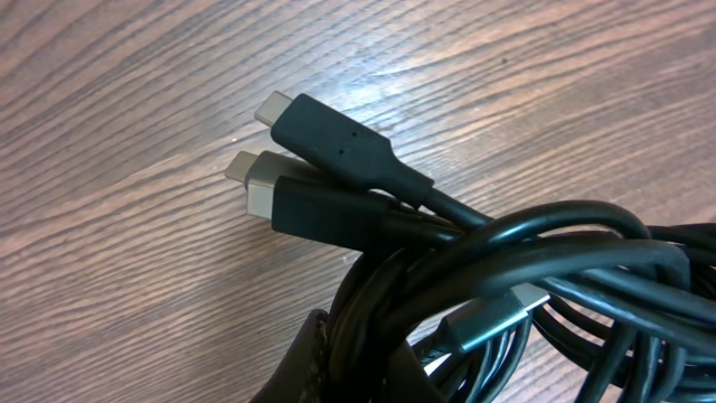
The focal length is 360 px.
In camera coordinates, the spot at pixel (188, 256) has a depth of 21 centimeters.
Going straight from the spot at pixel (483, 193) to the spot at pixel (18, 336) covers 28 centimeters.
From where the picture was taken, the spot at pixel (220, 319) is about 21 centimeters away.
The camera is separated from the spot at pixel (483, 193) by 22 centimeters.
